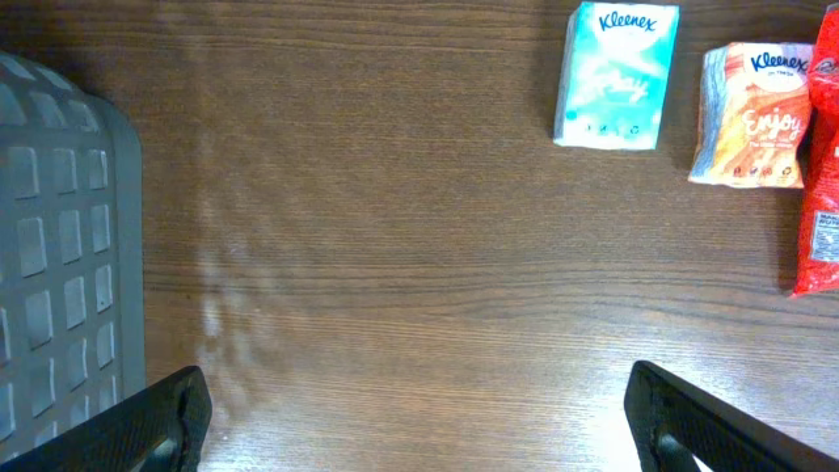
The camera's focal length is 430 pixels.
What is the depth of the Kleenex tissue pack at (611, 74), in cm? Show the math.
Physical size ≈ 5.5 cm
Edges: (563, 68), (666, 82)
Size in pixels = √((666 - 563)² + (82 - 68)²) = 104 px
Distance = focal length × physical size / size in pixels = 430 × 5.5 / 104 = 22.7 cm
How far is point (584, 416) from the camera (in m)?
0.297
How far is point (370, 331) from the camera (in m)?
0.298
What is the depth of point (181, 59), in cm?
27.5
